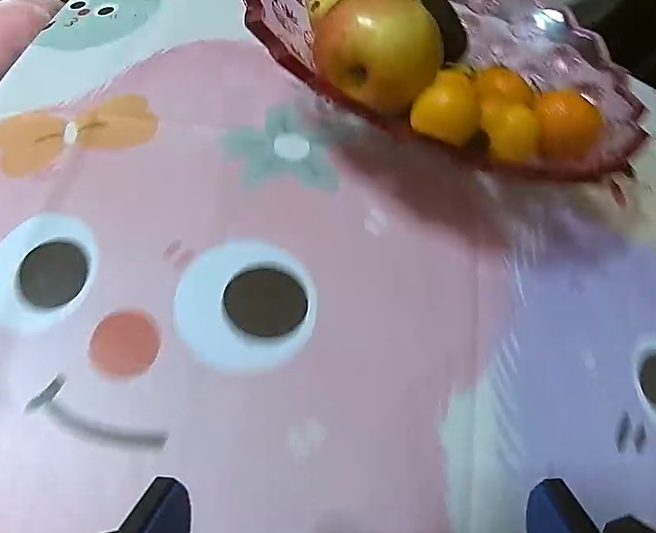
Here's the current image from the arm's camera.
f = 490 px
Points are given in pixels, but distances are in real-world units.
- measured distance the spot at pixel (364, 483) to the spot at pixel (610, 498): 0.142 m
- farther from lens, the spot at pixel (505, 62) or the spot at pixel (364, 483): the spot at pixel (505, 62)
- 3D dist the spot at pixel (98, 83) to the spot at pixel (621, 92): 0.364 m
